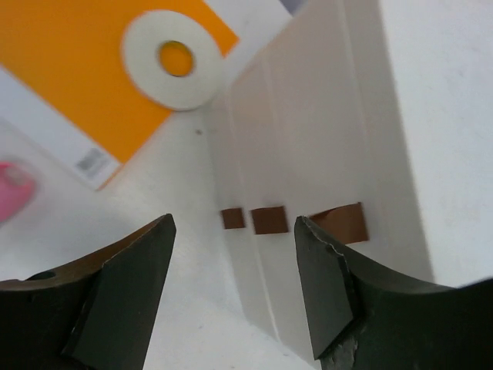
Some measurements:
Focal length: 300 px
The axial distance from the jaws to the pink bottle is 76 mm.
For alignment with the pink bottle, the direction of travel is left.
